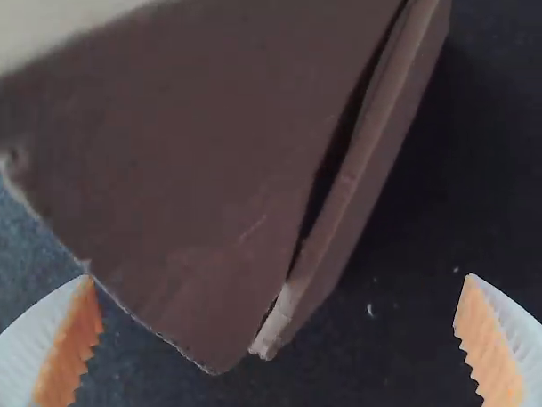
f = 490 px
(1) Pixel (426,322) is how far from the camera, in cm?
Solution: It's 20.3cm away.
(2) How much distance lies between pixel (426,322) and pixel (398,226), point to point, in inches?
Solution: Close to 1.8in.
